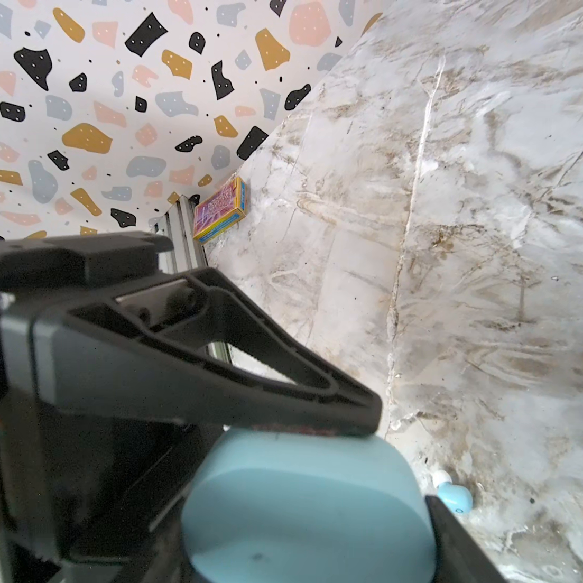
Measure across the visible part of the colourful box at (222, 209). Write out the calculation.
Real span ≈ 9.8 cm
Edges: (193, 234), (246, 190)
Apparent span = √((246 - 193)² + (234 - 190)²) = 69 px
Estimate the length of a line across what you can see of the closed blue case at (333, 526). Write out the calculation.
Real span ≈ 5.7 cm
Edges: (182, 519), (433, 532)
Apparent span = √((433 - 182)² + (532 - 519)²) = 251 px
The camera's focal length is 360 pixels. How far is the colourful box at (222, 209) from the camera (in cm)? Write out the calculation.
Depth = focal length × real span / apparent span = 360 × 9.8 / 69 = 51.1 cm
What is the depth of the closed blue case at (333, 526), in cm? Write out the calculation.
Depth = focal length × real span / apparent span = 360 × 5.7 / 251 = 8.2 cm
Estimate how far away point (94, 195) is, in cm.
57.7
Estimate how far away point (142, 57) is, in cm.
47.8
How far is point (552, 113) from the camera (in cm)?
28.7
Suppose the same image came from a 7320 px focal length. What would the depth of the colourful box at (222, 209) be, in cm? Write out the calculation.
Depth = focal length × real span / apparent span = 7320 × 9.8 / 69 = 1039.7 cm
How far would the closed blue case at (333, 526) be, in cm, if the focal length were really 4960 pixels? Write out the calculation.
Depth = focal length × real span / apparent span = 4960 × 5.7 / 251 = 112.6 cm
